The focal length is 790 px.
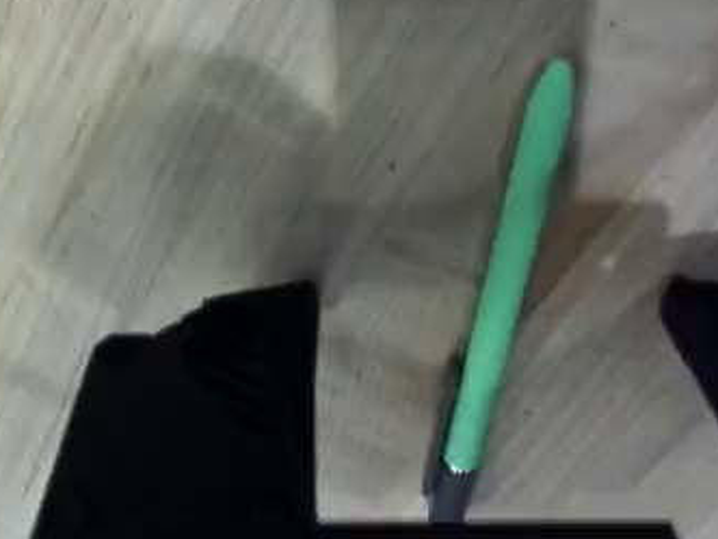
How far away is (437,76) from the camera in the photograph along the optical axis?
18.4 cm

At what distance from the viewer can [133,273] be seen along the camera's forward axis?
20.0 centimetres

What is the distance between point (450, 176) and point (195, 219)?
0.211 ft

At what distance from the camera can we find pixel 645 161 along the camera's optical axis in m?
0.20

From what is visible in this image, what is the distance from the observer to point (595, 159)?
19.7 centimetres

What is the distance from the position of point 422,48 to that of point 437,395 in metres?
0.10

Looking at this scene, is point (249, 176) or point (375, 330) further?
point (375, 330)

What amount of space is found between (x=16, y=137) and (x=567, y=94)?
0.13 metres

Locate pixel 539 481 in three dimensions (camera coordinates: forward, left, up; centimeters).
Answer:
(24.1, -5.3, -6.3)

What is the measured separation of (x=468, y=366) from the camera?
21.3cm

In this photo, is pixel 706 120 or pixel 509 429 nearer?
pixel 706 120

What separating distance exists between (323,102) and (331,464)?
0.351ft

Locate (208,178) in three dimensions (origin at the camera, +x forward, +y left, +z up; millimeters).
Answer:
(191, 37, 22)

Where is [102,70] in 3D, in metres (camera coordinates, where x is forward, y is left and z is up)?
(0.177, 0.059, 0.046)

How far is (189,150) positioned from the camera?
0.19m

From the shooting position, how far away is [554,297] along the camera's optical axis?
213mm

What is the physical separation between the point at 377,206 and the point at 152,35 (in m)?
0.07

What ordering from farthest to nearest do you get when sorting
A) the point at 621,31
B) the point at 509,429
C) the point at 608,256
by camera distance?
the point at 509,429
the point at 608,256
the point at 621,31

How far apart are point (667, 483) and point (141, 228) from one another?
172 millimetres

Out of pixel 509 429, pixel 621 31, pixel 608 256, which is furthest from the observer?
pixel 509 429

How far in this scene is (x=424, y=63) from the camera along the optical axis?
0.18m

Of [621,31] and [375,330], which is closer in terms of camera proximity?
[621,31]

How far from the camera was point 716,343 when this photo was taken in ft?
0.60
